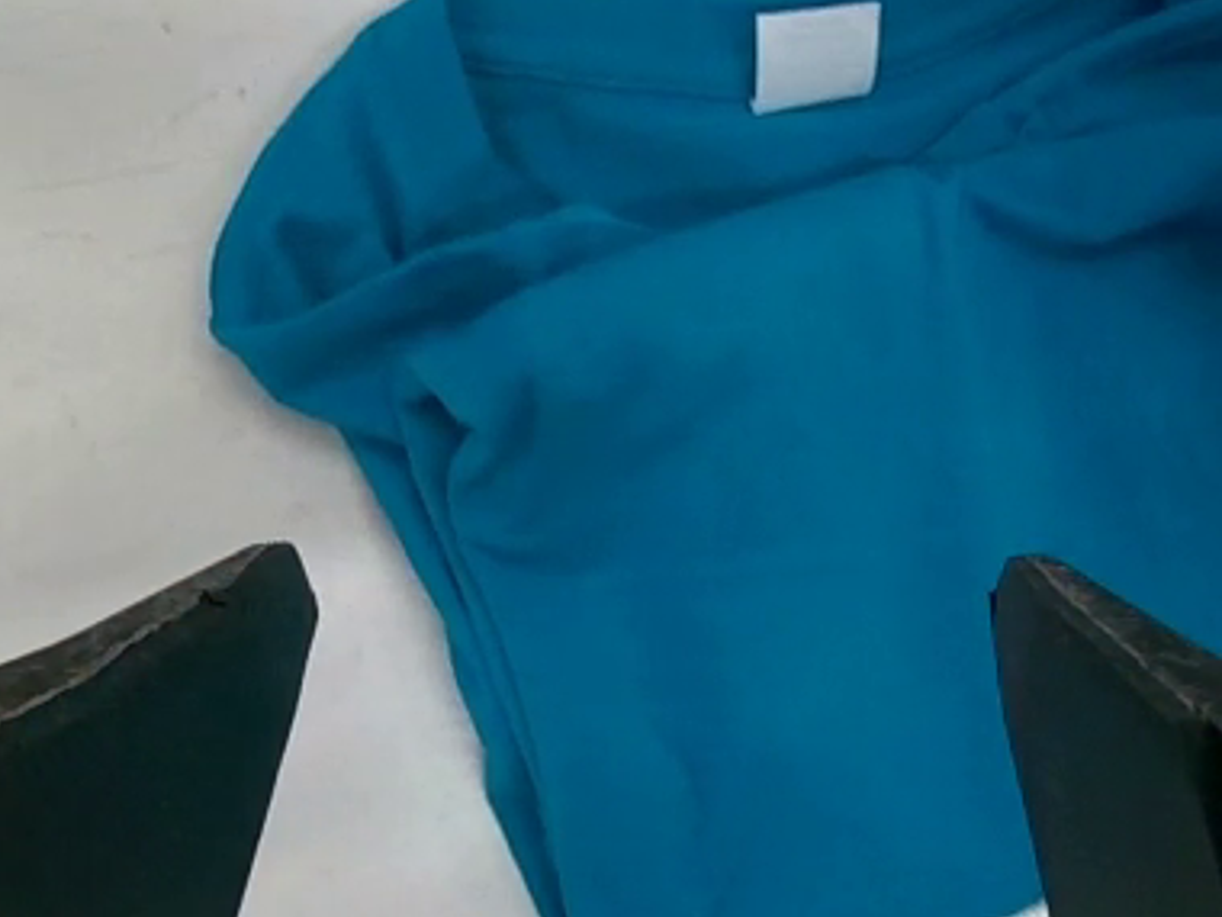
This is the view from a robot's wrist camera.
Would you say the white label is wider than 1.1 cm? Yes or no?

Yes.

Calculate the distance from the white label near (818, 56) to the cloth near (709, 394). Report lengths in cm. Round it.

Roughly 8 cm.

Depth of the white label from the viewer? Report lengths in cm. Round it.

Roughly 26 cm.

